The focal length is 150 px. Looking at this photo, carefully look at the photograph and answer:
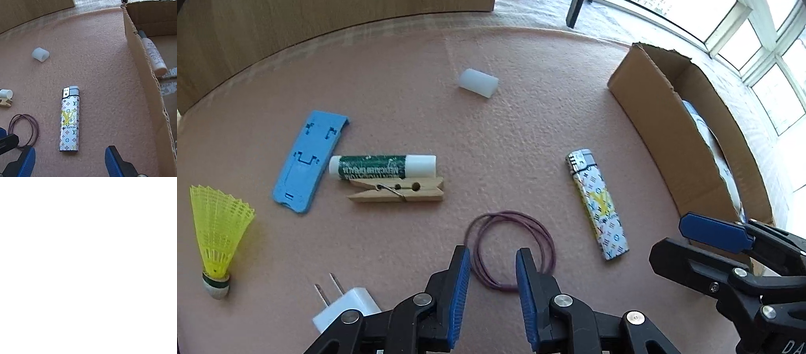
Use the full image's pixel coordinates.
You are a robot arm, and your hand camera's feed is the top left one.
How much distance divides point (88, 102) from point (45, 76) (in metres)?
0.085

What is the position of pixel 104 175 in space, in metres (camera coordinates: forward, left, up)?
(0.140, -0.020, -0.092)

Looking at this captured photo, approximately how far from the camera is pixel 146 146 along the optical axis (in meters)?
0.145

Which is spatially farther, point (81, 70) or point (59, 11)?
point (59, 11)

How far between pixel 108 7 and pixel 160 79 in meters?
0.196

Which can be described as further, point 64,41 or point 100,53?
point 64,41

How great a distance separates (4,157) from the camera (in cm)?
17.3

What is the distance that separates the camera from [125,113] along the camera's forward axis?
170mm

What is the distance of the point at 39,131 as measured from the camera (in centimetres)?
18.2

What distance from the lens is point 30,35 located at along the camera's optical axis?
0.975ft

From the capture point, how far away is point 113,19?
25.8 cm

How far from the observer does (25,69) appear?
0.247 m

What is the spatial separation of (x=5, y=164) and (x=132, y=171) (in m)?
0.179

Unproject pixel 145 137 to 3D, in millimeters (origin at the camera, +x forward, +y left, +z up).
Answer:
(150, -64, -52)

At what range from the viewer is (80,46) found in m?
0.239

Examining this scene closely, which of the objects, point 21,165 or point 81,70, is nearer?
point 21,165

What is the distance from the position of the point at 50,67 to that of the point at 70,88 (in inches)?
2.51
